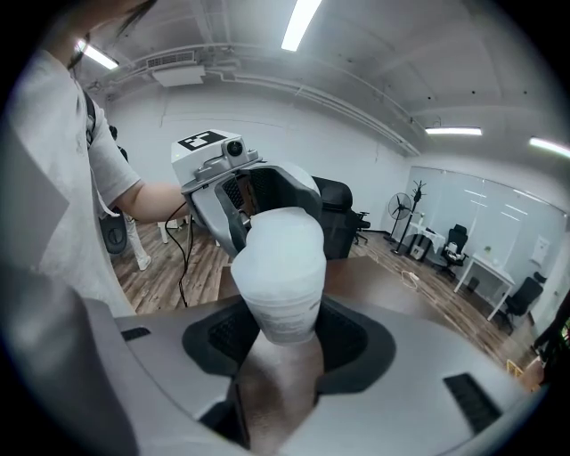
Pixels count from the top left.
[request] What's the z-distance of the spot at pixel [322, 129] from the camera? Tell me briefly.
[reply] Seen from the camera, the spot at pixel [322, 129] lies at a depth of 243.0 cm.
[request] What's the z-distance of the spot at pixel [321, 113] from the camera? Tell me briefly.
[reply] Seen from the camera, the spot at pixel [321, 113] lies at a depth of 230.0 cm.
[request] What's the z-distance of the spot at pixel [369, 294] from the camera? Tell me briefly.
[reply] Seen from the camera, the spot at pixel [369, 294] lies at a depth of 44.2 cm.
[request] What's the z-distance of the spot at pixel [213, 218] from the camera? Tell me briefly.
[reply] Seen from the camera, the spot at pixel [213, 218] lies at a depth of 9.5 cm.
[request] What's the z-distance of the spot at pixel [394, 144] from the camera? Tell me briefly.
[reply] Seen from the camera, the spot at pixel [394, 144] lies at a depth of 288.1 cm.
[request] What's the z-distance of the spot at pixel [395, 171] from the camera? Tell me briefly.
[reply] Seen from the camera, the spot at pixel [395, 171] lies at a depth of 312.6 cm.
